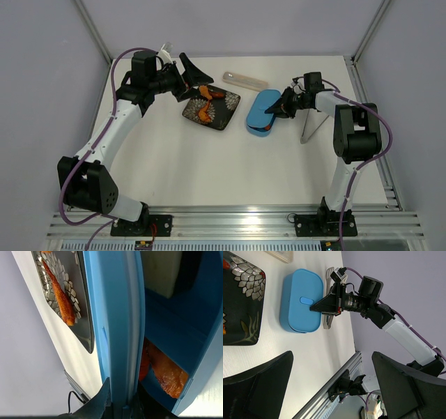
Tell me the sideways distance I'd have to cover to line up with the pale beige-white block at pixel [160, 259]. No need to be exact. Tell me briefly. Maybe 1 inch to the right.
Figure out the distance from the fingertips to the blue lid at pixel [114, 323]. No need to be exact. Tell me briefly. About 3 inches.
